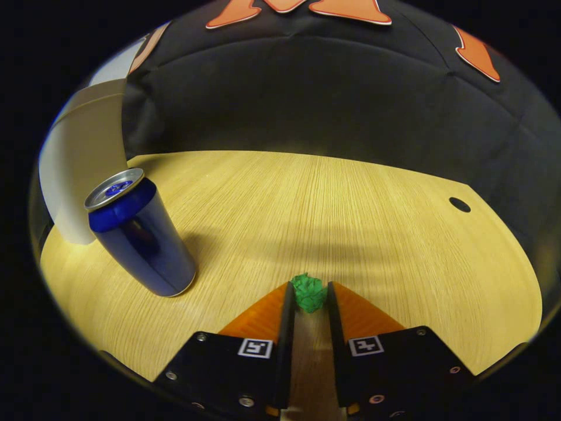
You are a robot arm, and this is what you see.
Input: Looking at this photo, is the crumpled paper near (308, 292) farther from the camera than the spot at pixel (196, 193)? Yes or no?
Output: no
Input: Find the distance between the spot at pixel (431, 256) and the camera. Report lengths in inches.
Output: I'd say 7 in.
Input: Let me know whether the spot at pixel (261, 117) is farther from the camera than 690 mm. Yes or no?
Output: no
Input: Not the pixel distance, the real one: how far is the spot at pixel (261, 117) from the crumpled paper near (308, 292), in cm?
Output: Close to 40 cm.
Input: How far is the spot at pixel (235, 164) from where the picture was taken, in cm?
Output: Depth: 38 cm.
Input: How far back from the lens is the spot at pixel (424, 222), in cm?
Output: 22 cm, roughly.
